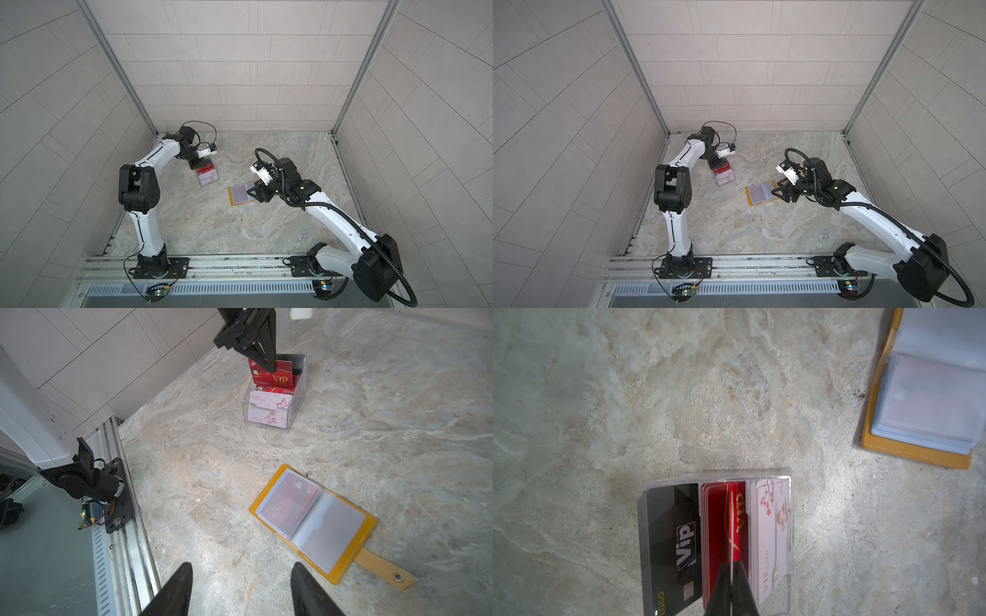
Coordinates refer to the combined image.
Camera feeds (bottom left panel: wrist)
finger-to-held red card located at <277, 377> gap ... 13.5 in
